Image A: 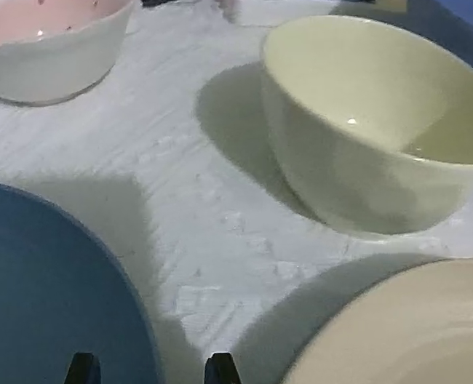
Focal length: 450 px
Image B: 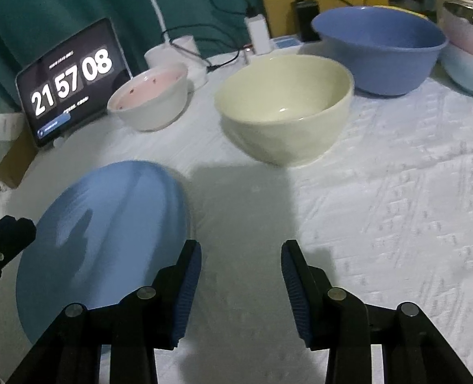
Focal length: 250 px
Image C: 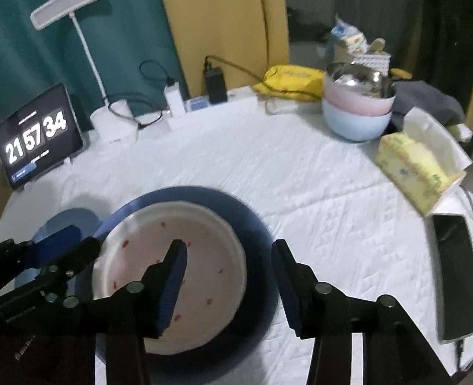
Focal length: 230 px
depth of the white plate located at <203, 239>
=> ~17.5 cm.
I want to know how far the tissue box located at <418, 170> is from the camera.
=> ~20.8 cm.
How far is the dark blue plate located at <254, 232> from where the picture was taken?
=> ~16.3 cm.
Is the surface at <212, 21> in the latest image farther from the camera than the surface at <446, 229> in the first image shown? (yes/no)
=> Yes.
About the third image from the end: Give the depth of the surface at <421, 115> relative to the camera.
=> ~23.2 cm.
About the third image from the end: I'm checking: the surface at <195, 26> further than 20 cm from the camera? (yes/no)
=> Yes.
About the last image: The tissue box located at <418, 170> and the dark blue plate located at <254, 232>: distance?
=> ~22.2 cm.
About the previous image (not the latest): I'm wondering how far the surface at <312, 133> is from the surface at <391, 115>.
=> ~13.3 cm.
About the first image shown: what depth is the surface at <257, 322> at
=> ~16.8 cm.
